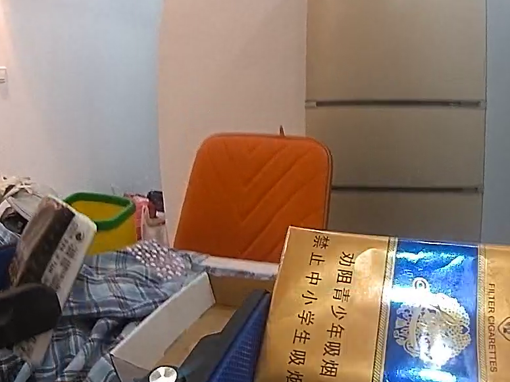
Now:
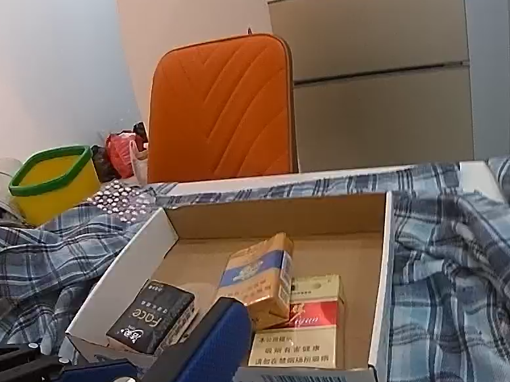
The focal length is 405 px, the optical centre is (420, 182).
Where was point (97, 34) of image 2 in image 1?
[130, 93]
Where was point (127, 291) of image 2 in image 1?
[168, 335]
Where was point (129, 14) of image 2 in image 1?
[168, 83]
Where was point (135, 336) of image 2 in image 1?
hidden
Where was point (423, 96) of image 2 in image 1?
[437, 216]
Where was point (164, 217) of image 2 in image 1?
[206, 282]
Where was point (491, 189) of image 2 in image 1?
hidden
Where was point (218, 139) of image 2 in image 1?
[252, 224]
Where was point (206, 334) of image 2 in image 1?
on the gripper
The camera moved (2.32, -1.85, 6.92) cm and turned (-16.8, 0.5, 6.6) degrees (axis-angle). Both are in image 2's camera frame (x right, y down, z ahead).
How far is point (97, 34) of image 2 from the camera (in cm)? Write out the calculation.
Match in image 1: (130, 93)
Lens distortion: too large to triangulate
Depth by eye ≈ 227.6 cm
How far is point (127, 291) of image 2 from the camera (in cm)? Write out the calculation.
Match in image 1: (168, 335)
Lens distortion: too large to triangulate
Depth by eye ≈ 28.2 cm
